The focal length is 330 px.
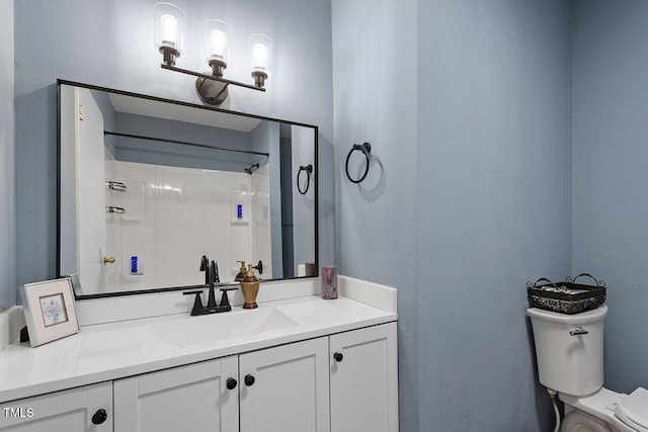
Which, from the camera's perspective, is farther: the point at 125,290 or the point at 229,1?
the point at 229,1

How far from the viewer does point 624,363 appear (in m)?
1.69

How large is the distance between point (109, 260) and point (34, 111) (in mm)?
618

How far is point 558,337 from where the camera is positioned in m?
1.53

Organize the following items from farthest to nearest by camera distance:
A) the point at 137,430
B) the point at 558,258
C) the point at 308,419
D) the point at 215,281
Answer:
the point at 558,258 → the point at 215,281 → the point at 308,419 → the point at 137,430

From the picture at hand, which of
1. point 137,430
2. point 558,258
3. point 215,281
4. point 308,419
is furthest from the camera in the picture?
point 558,258

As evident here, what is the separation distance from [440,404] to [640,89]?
5.83 feet

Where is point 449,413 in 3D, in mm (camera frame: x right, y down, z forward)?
(529, 835, 1403)

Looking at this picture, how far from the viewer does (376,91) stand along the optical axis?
158cm

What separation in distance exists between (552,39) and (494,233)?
117cm

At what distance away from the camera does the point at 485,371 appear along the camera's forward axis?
1511mm

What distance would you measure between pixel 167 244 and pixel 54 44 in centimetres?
88

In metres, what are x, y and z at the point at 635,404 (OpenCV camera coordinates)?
(1.29, 0.78, 1.37)

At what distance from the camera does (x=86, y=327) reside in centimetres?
129

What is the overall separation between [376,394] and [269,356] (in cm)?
53

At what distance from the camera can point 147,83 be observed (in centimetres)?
145

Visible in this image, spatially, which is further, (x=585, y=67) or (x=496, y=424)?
(x=585, y=67)

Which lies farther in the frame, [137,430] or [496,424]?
[496,424]

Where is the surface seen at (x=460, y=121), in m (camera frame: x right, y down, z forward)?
(0.59, -0.41, 1.45)

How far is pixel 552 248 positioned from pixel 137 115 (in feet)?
7.09

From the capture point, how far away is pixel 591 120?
1.81m

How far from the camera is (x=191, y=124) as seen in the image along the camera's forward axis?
1537 mm

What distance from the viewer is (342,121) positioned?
1836mm
